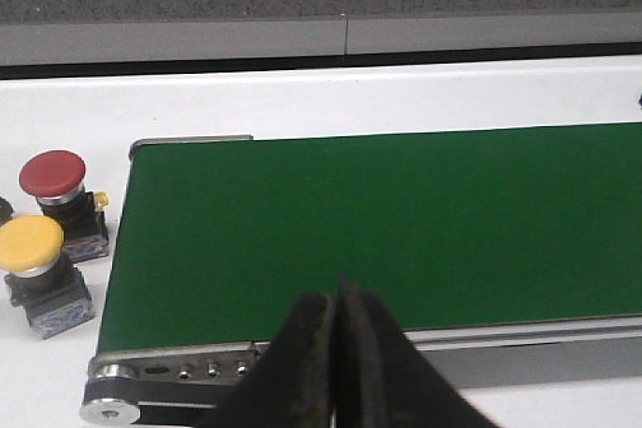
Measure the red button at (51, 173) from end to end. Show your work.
Actual size ≈ 3.7 cm
Opposite edges: (21, 173), (84, 173)
Size in the image = 84 − 21 = 63 px
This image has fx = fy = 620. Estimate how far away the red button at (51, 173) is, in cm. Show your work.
Depth = focal length × actual size / size in the image = 620 × 3.7 / 63 = 36.4 cm
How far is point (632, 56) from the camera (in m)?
0.606
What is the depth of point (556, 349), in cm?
34.8
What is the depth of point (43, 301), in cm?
36.7
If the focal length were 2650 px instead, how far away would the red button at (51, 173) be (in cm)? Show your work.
Depth = focal length × actual size / size in the image = 2650 × 3.7 / 63 = 155.6 cm
